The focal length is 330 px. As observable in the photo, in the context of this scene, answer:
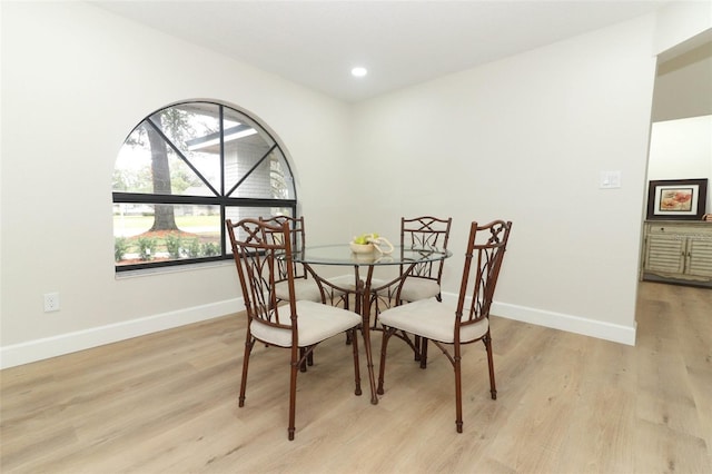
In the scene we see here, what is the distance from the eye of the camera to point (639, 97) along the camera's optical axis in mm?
2361

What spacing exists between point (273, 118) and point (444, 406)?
295 cm

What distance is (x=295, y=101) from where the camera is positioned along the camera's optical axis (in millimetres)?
3561

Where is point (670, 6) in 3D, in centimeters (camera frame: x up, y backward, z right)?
(151, -218, 206)

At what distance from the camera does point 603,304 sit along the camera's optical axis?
258cm

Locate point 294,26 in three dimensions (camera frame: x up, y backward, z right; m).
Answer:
(1.56, -2.46, -0.46)

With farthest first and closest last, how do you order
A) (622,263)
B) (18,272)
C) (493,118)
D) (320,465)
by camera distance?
(493,118)
(622,263)
(18,272)
(320,465)

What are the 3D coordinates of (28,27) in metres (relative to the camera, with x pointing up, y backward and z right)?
(1.26, -2.00, -1.97)

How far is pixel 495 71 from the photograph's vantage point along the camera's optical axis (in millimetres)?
3037

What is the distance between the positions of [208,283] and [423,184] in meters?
2.36

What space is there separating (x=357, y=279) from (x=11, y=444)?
173 cm

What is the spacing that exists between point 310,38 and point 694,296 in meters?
4.99

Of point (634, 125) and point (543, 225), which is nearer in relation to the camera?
point (634, 125)

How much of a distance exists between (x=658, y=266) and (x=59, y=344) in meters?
6.49

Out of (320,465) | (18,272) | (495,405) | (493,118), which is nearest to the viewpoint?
(320,465)

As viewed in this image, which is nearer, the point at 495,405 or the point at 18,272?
the point at 495,405

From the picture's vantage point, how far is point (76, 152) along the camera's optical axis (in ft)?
7.27

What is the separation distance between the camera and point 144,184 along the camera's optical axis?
2.66m

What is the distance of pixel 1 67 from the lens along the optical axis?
193 cm

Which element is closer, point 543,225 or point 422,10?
point 422,10

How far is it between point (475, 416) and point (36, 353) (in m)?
2.66

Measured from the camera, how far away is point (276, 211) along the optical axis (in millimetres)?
3678

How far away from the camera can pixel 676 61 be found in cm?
287
